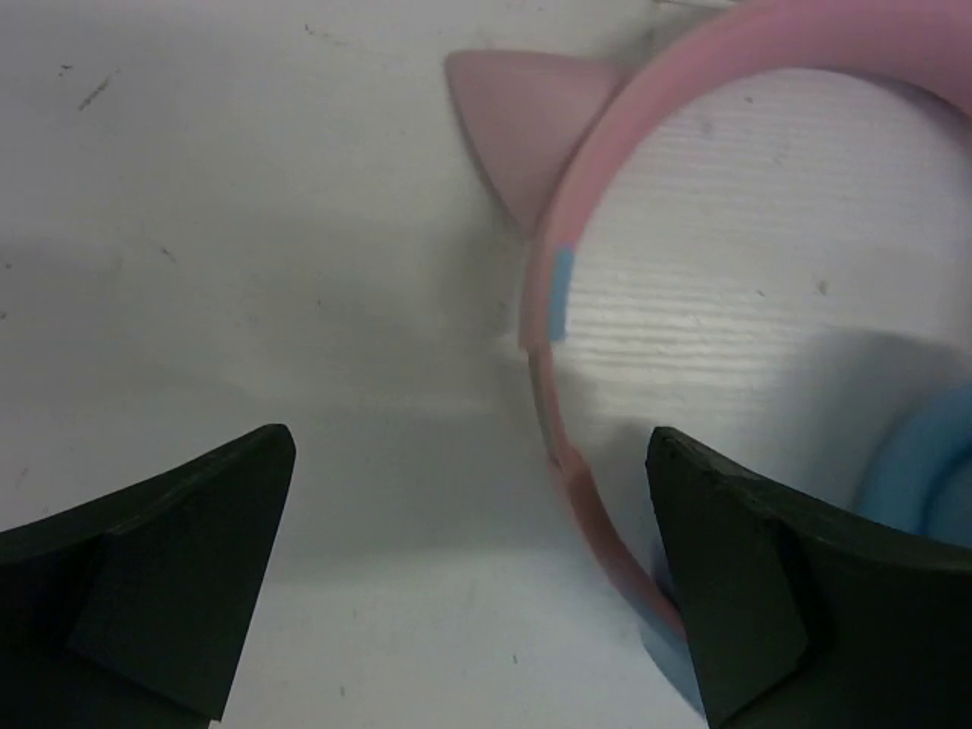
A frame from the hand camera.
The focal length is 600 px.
If the blue ear cup located at <919, 471> and the pink headband located at <539, 301> were swept rightward together in the camera's view, which of the blue ear cup located at <919, 471> or the pink headband located at <539, 301> would be at the back, liable to be bumped from behind?
the pink headband
If detections are sorted by top-left-origin y in ascending order, which comes first, the pink headband located at <539, 301> or the blue ear cup located at <919, 471>?
the pink headband
Would sliding the blue ear cup located at <919, 471> rightward in the image start closing the horizontal gap to the pink headband located at <539, 301>?
no
